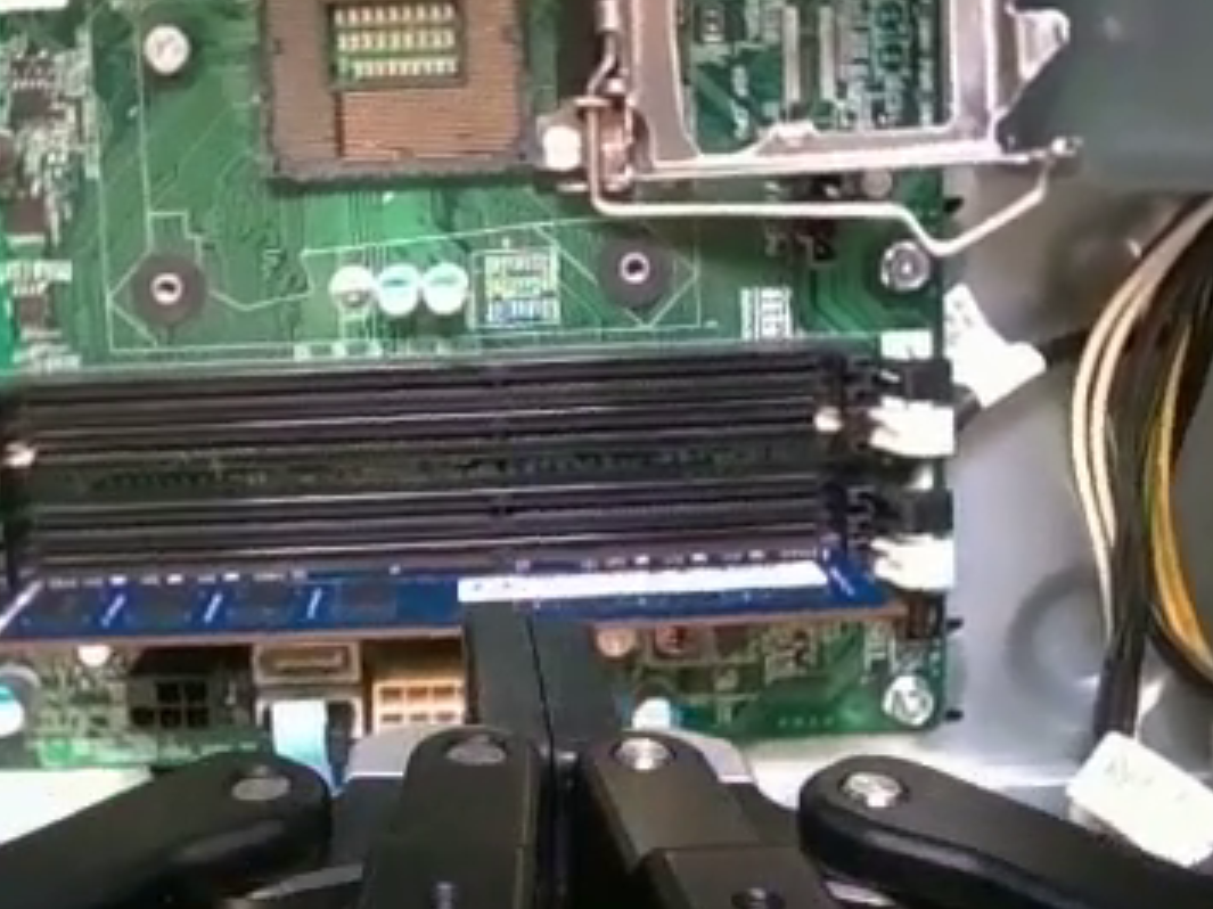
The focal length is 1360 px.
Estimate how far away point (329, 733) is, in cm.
20.8
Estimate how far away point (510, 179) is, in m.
0.215
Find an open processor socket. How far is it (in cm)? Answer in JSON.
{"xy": [401, 46], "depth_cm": 21.3}
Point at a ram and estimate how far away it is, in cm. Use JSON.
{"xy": [230, 599], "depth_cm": 20.6}
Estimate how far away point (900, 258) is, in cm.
21.3
